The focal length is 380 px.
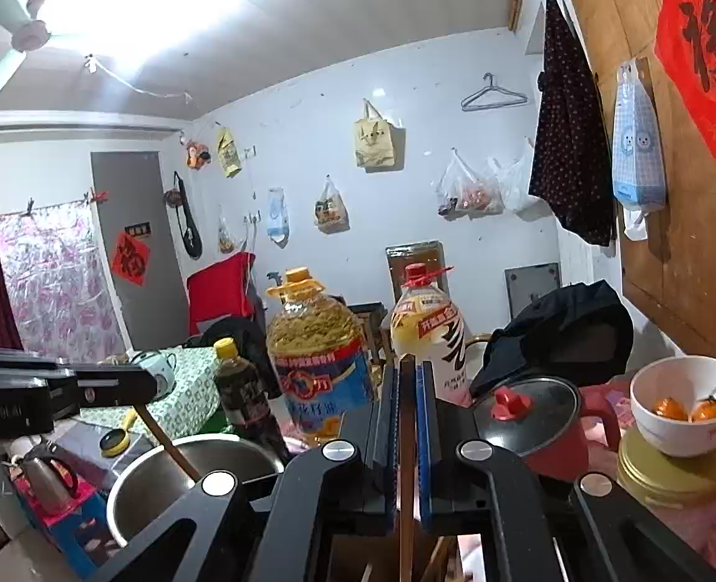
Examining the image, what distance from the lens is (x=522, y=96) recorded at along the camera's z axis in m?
2.054

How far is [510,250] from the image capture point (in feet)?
7.800

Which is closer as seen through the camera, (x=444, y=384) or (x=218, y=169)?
(x=444, y=384)

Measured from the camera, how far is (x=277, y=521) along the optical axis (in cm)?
5.6

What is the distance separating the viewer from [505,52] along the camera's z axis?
2001mm

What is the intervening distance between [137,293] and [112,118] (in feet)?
4.314

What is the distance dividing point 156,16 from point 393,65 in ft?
5.268

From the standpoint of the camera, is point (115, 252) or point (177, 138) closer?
point (115, 252)

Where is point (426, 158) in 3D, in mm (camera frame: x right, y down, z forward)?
(436, -864, 2374)

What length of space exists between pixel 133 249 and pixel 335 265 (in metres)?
1.625

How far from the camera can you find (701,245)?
50.7cm

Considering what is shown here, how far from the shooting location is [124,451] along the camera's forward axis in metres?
1.280

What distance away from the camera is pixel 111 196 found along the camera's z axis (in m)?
2.427

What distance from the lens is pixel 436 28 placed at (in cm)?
197.1

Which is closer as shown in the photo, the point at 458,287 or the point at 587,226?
the point at 587,226

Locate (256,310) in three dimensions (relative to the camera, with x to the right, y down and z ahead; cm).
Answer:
(-80.2, 15.8, 295.9)

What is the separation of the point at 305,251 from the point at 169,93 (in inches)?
60.60

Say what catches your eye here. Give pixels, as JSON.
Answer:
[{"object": "long thin wooden chopstick", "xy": [405, 534]}]
